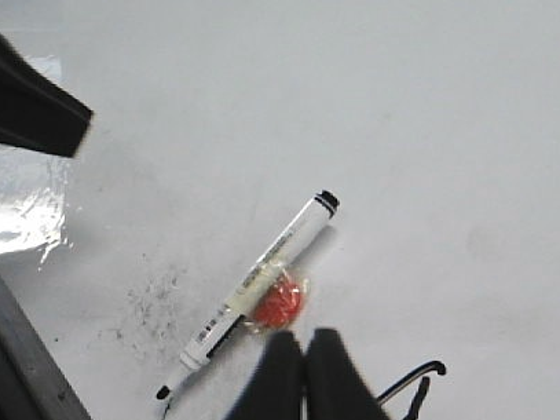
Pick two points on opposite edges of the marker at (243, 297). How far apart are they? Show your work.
Real size ≈ 13.8 cm
Endpoints: (157, 398), (332, 195)
Size in the image = sqrt((332 - 157)^2 + (398 - 195)^2) = 268 px
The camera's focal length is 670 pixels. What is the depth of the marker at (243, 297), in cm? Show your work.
Distance = focal length * real size / size in the image = 670 * 13.8 / 268 = 34.5 cm
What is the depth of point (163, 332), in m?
0.391
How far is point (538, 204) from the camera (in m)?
0.335
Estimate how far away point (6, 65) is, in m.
0.323
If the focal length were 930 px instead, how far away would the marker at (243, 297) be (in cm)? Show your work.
Distance = focal length * real size / size in the image = 930 * 13.8 / 268 = 47.9 cm
